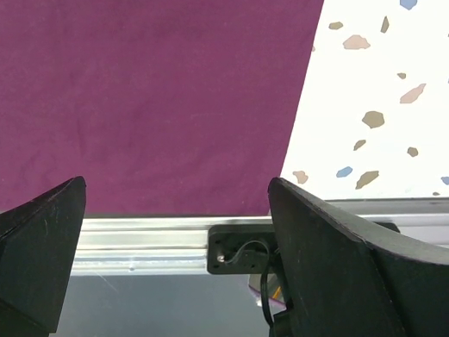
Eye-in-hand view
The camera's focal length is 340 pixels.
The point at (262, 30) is 0.0 cm above the table.
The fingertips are 13.3 cm off the table.
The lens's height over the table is 24.9 cm.
